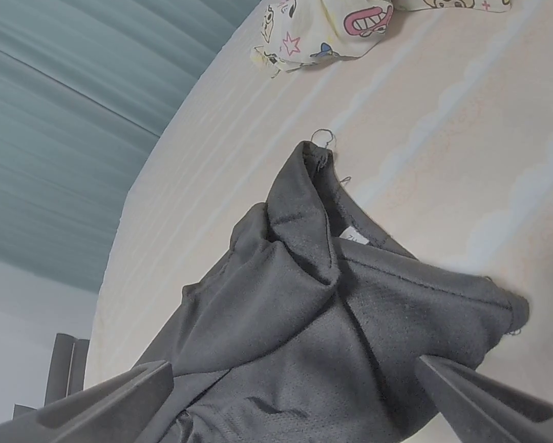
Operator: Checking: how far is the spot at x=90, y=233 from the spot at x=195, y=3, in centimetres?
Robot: About 170cm, straight-line.
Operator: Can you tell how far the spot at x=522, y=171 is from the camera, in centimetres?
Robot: Close to 9cm.
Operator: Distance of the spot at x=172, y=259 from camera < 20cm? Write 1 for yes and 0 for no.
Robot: 0
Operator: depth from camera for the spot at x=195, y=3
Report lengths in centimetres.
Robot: The depth is 117cm.
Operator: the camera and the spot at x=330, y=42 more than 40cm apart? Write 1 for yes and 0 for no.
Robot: 0
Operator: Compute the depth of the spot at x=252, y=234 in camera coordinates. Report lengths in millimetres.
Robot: It's about 182mm away.
